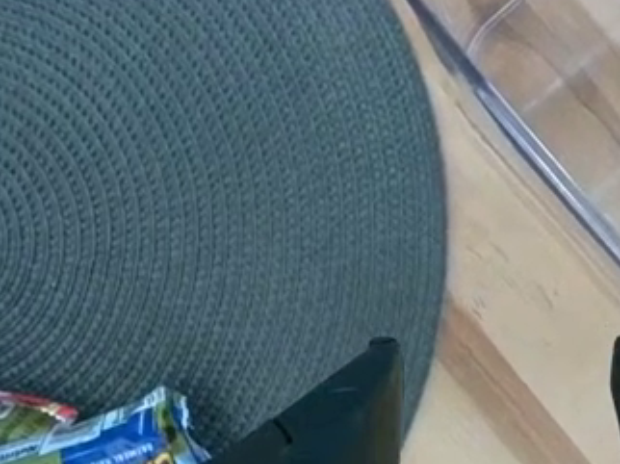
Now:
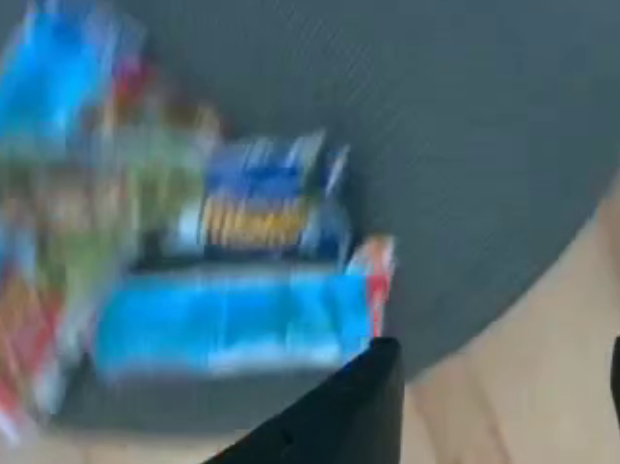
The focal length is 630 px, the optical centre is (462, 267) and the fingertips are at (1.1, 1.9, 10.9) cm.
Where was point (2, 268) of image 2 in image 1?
out of view
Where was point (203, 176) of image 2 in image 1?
out of view
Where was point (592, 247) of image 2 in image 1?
[445, 390]
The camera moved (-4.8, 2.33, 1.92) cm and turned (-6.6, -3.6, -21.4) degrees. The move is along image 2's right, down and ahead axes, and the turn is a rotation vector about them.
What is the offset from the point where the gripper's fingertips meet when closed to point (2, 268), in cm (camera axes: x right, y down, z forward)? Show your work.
Same point in image 1: out of view, so can't triangulate
Depth ~ 21.1 cm
Right of the camera ~ -15.6 cm
Down from the camera ~ 0.0 cm
From the fingertips = (right, down, depth) - fingertips = (-15.6, 0.0, 21.1) - (1.1, 1.9, 10.9) = (-16.7, -1.9, 10.2) cm
Would closing now pinch that exact spot? no
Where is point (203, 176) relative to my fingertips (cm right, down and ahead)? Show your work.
Same point in image 1: out of view, so can't triangulate
Depth ~ 20.5 cm
Right of the camera = (x - centre x) * depth / focal length = (203 - 462) * 20.5 / 630 = -8.4 cm
Down from the camera = (y - centre y) * depth / focal length = (176 - 267) * 20.5 / 630 = -3.0 cm
From the fingertips = (right, down, depth) - fingertips = (-8.4, -3.0, 20.5) - (1.1, 1.9, 10.9) = (-9.5, -4.9, 9.6) cm
Would closing now pinch that exact spot? no
